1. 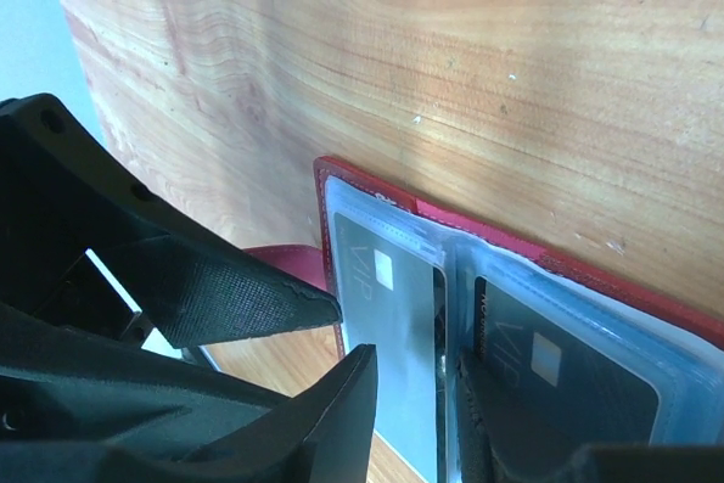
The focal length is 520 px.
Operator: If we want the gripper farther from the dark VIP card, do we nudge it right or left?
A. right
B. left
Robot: B
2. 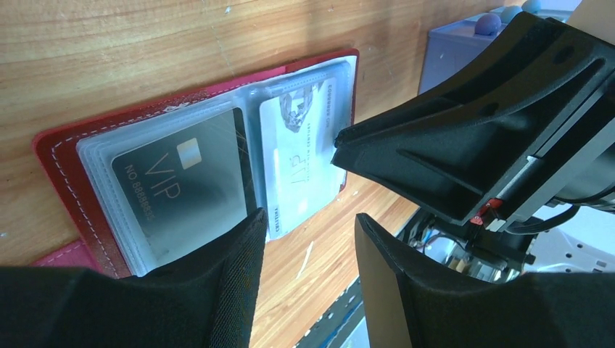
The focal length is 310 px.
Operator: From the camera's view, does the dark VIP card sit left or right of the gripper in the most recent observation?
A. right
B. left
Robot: B
